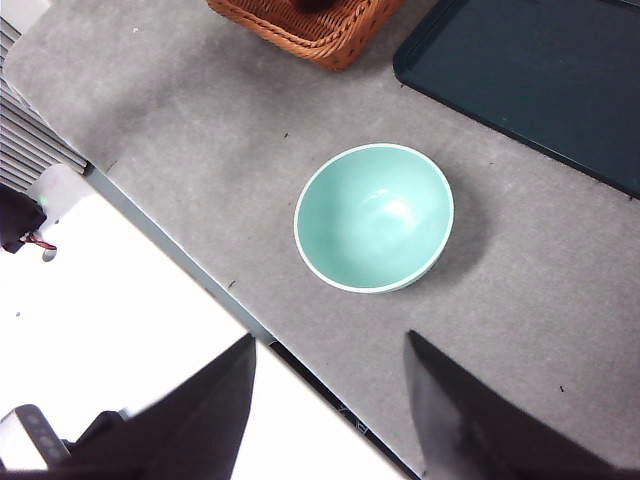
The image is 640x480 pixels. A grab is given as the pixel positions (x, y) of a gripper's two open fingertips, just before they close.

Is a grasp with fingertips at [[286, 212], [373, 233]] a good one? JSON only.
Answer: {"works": true}

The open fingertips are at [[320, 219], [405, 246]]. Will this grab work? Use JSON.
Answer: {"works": false, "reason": "slips"}

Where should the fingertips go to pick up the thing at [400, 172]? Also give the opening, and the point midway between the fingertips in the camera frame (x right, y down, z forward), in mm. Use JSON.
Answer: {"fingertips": [[291, 217], [384, 228]], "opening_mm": 82, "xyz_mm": [7, -13, 370]}

